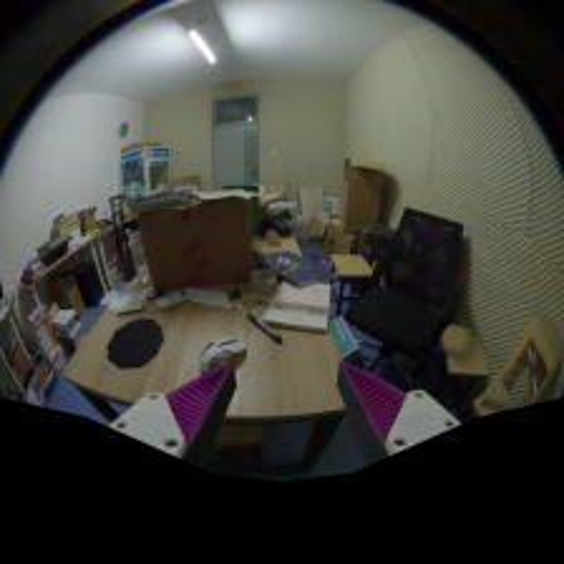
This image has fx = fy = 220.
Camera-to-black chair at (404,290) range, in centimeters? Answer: 130.5 centimeters
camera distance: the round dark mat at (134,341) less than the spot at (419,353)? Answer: Yes
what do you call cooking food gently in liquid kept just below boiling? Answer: simmering
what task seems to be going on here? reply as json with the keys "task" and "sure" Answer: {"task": "a gripper is held open over a cluttered desk, perhaps about to pick something up", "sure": false}
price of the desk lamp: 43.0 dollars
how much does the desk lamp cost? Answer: the desk lamp costs 43.0 dollars.
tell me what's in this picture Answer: a wide fisheye view of a cluttered room, with an open two-fingered gripper in front of a wooden table that holds a big cardboard box, an open notebook and a round black mat.
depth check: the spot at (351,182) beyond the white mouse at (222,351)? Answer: Yes
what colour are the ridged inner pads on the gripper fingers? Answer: purple or magenta
